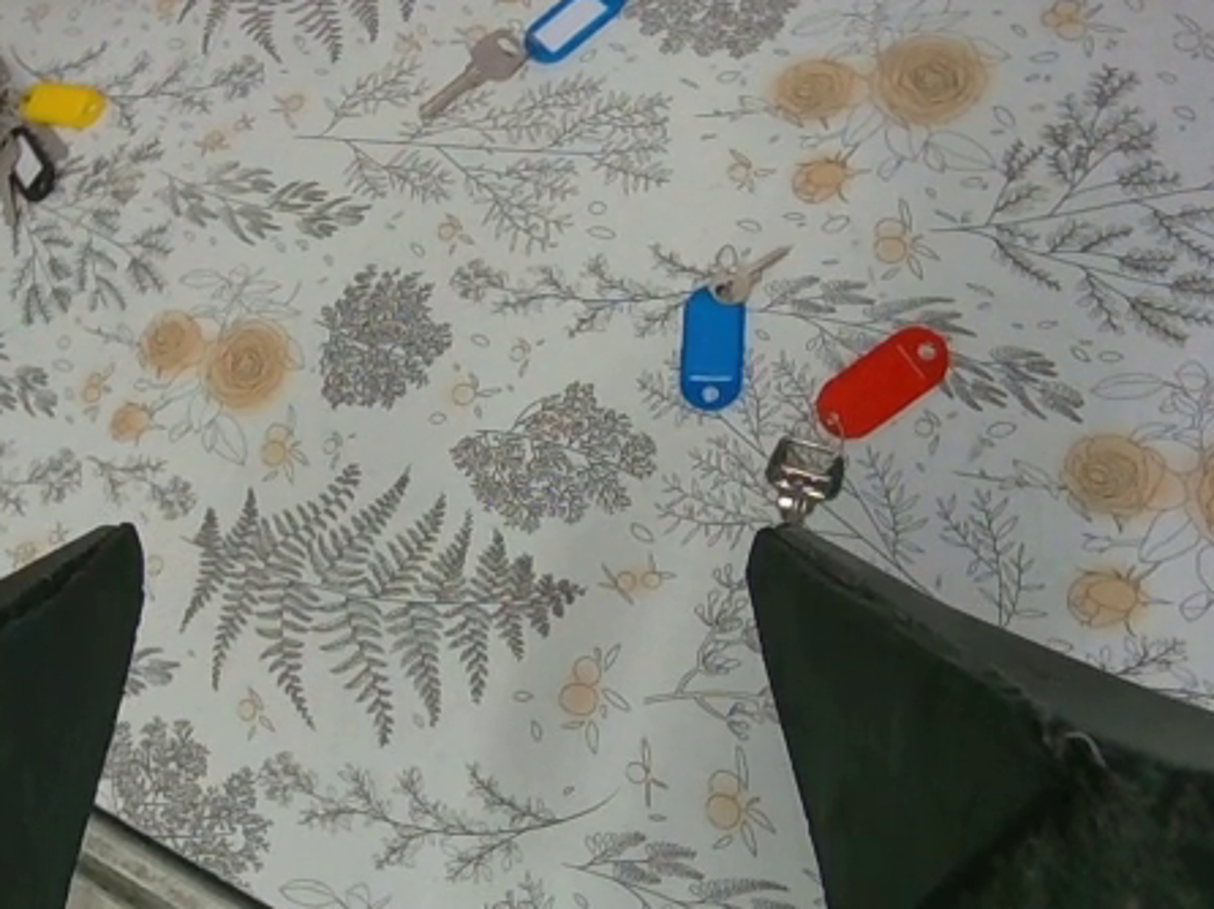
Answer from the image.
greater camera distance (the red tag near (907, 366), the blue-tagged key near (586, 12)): blue-tagged key
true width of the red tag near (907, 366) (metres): 0.023
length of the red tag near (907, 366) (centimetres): 5.0
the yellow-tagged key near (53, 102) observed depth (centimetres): 53.0
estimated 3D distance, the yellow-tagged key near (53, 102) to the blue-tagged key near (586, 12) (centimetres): 26.9
